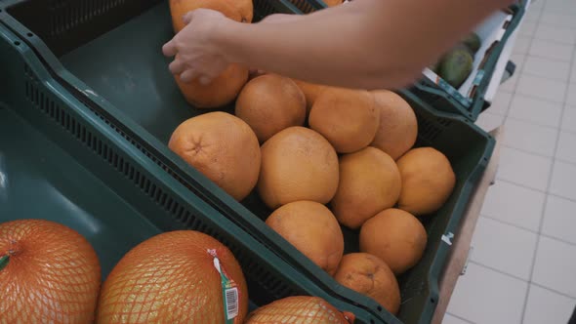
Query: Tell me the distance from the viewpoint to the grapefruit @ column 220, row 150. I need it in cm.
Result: 90.1
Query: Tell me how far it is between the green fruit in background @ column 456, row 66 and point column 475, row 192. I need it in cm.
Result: 35.0
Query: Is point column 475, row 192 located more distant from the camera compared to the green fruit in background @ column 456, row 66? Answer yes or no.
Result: no
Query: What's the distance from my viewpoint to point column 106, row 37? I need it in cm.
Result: 111.8
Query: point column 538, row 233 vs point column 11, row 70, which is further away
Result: point column 538, row 233
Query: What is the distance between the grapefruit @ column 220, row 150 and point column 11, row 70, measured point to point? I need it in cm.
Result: 30.2
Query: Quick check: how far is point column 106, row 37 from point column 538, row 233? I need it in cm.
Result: 134.4
